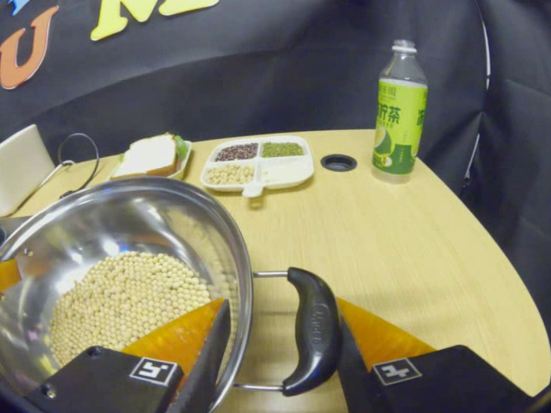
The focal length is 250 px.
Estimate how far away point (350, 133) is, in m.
0.468
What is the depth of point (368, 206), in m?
0.282
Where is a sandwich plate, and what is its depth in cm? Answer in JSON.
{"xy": [184, 161], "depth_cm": 40.3}
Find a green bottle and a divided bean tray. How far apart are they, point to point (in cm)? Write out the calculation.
Green bottle: at (403, 78), depth ~ 23.0 cm
Divided bean tray: at (278, 173), depth ~ 34.0 cm
Difference in the image plane ~ 18.7 cm
Depth difference = 34.0 - 23.0 = 11.0 cm
Straight-line distance = sqrt(difference in the image plane**2 + depth difference**2) = sqrt(18.7**2 + 11.0**2) = 21.7 cm
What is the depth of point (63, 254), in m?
0.199
